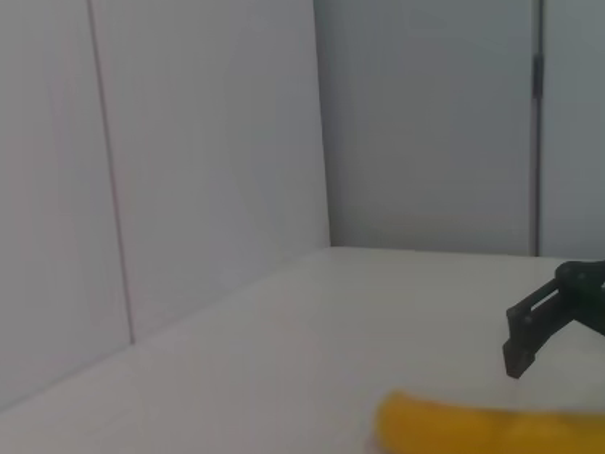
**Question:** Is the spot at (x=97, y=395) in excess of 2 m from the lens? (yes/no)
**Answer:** No

